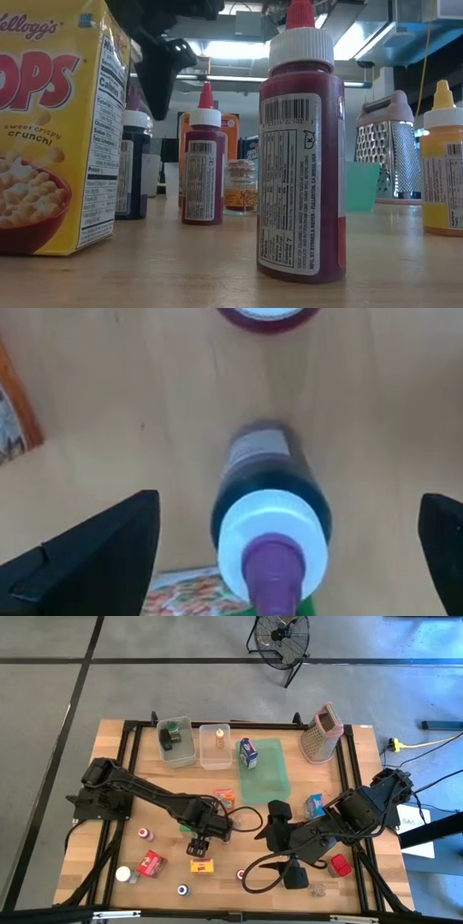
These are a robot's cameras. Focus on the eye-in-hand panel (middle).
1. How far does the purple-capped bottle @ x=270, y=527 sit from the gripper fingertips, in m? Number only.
0.006
